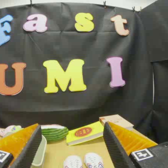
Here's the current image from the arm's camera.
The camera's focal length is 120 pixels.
[request] Taking depth into account, what's the distance between point <76, 99> and point <103, 30>?
[reply] approx. 80.1 centimetres
[request] Give the depth of point <51, 67> relative to the camera.
[reply] approx. 99.7 centimetres
[request] Find the depth of point <117, 10>.
[reply] approx. 109.7 centimetres
[request] Say the depth of point <102, 57>.
[reply] approx. 108.5 centimetres
[request] how far away is point <117, 10> from point <1, 73>
[reply] approx. 144.0 centimetres
[request] Point <76, 99>: less than 50 centimetres from camera?
[reply] no
[request] Quick one: depth of point <79, 57>?
[reply] approx. 104.8 centimetres
